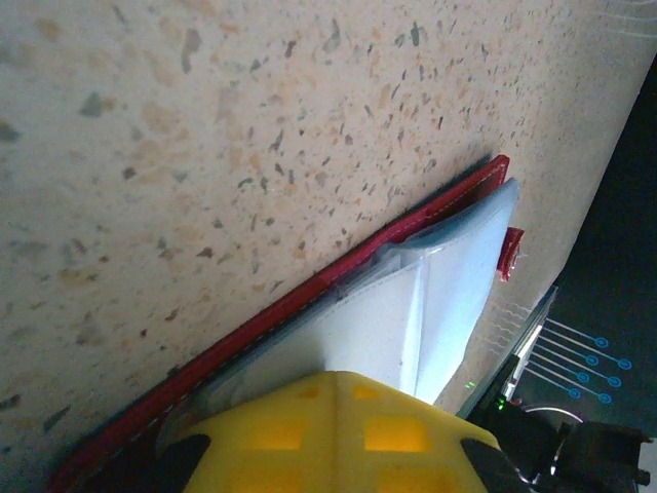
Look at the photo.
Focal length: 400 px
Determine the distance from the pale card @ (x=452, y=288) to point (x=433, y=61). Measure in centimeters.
7.4 cm

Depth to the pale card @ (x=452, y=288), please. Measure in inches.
5.4 in

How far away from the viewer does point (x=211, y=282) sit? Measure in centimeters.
6.7 cm

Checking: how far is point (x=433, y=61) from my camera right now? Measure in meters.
0.095 m

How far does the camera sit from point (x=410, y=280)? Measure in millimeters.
109 mm

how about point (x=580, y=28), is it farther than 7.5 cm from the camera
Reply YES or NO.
YES

